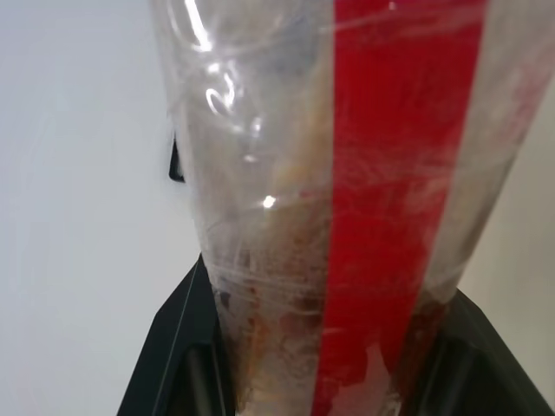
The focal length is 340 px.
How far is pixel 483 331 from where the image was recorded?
0.07 meters

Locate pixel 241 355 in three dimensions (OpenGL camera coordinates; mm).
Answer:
(-7, -27, -64)

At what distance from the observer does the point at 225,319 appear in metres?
0.07

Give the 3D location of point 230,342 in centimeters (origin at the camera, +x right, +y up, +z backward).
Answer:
(-0.9, -2.5, -6.5)

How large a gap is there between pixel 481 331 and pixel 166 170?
0.47m

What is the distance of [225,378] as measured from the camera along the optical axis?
65mm

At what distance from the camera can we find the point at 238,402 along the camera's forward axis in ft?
0.22

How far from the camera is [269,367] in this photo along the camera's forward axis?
6.3cm

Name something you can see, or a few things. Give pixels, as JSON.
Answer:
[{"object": "bottle", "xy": [399, 199]}]

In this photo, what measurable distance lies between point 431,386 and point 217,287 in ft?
0.15

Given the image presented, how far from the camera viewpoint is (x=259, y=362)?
2.48 inches

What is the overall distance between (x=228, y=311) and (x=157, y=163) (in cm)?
45.0

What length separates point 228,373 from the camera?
0.07m

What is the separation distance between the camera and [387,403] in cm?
6.7
